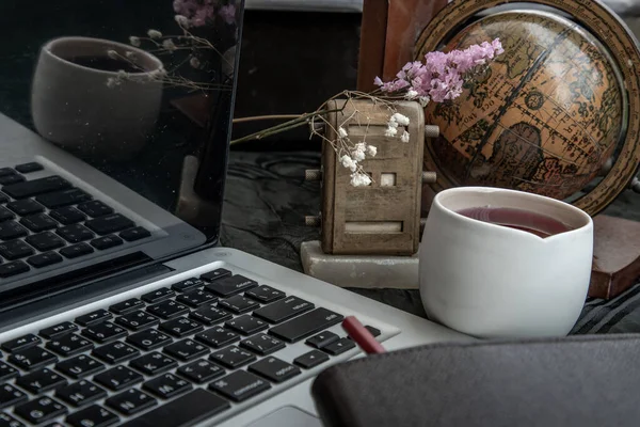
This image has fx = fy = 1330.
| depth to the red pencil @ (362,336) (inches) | 23 |
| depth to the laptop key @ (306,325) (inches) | 28 |
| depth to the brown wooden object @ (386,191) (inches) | 33 |
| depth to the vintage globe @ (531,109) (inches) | 33 |
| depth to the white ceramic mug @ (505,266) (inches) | 28 |
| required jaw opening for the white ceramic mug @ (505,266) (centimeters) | 9 |
